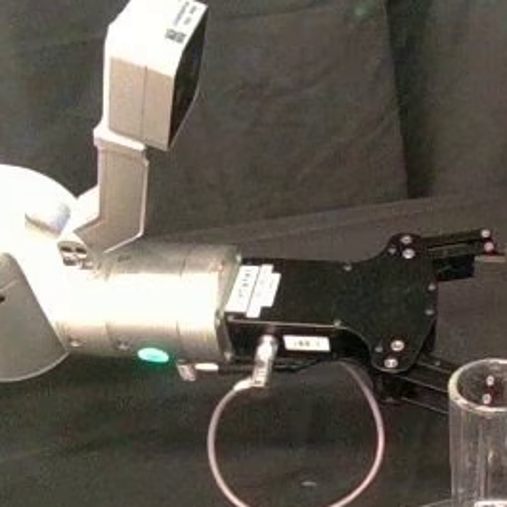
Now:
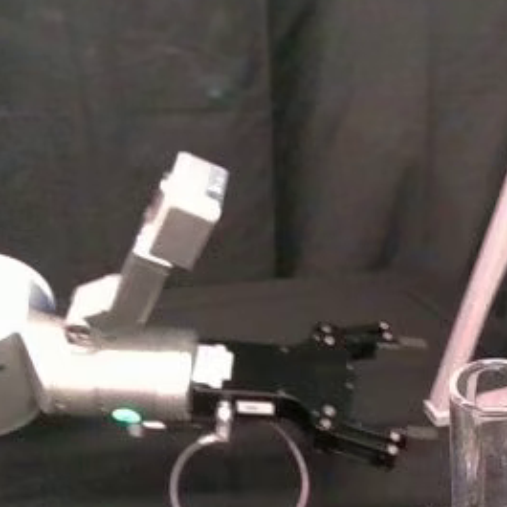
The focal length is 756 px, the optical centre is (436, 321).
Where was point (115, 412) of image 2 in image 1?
[140, 351]
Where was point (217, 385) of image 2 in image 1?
[256, 315]
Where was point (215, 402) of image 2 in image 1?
[256, 338]
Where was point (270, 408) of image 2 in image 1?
[326, 344]
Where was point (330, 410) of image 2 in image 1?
[398, 345]
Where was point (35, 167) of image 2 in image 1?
hidden
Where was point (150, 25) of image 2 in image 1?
out of view
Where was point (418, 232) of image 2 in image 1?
out of view
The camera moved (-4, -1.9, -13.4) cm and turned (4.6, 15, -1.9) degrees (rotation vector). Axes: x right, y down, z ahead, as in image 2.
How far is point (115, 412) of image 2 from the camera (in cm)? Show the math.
Same point in image 1: (140, 351)
Lens distortion: small
Corrected for the turn = (140, 351) rotated by (-4.6, -15, 1.9) degrees = (-126, 407)
Shift in x = -126 - 115 = -241 px
Pixels from centre = -126 - 436 = -562 px
Depth = (focal length × move right - pixels from centre × move ahead) / shift = (756 × (-4) - (-562) × (-13.4)) / (-241) = (-3024 - 7530.8) / (-241) = -10554.8 / (-241) = 43.8 cm
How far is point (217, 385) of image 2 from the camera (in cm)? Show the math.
Same point in image 1: (256, 315)
Lens distortion: small
Corrected for the turn = (256, 315) rotated by (-4.6, -15, 1.9) degrees = (26, 369)
Shift in x = 26 - 217 = -191 px
Pixels from centre = 26 - 436 = -410 px
Depth = (focal length × move right - pixels from centre × move ahead) / shift = (756 × (-4) - (-410) × (-13.4)) / (-191) = (-3024 - 5494) / (-191) = -8518 / (-191) = 44.6 cm
